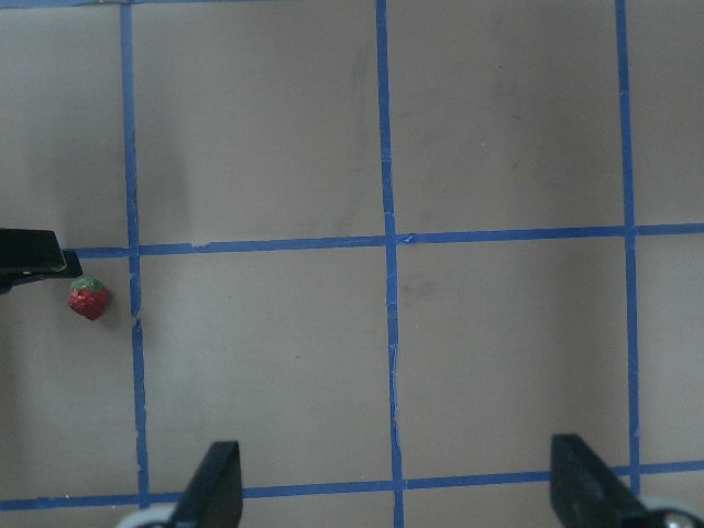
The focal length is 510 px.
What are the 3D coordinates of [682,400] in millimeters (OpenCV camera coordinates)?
(327, 135, 506)

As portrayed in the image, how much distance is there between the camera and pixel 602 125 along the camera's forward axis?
0.494 m

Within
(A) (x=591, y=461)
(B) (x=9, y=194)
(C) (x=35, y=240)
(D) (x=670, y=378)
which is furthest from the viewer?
(D) (x=670, y=378)

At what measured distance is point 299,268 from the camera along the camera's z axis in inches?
19.18

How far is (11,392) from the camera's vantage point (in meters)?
0.479

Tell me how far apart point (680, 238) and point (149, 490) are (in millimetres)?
571

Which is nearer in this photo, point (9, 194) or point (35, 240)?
point (35, 240)

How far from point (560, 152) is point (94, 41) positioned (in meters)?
0.452

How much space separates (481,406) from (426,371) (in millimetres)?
64

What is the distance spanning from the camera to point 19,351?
47.8 cm

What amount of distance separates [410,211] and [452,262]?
0.208ft

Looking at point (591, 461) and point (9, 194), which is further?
point (9, 194)

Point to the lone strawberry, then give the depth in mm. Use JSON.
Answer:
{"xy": [89, 298], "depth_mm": 454}

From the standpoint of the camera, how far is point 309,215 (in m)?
0.486

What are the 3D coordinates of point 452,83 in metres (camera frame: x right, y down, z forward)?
(0.095, -0.174, 0.487)

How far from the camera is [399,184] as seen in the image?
0.489m

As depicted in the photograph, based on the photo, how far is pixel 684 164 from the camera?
0.498 meters

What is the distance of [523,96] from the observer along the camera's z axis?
0.490 metres
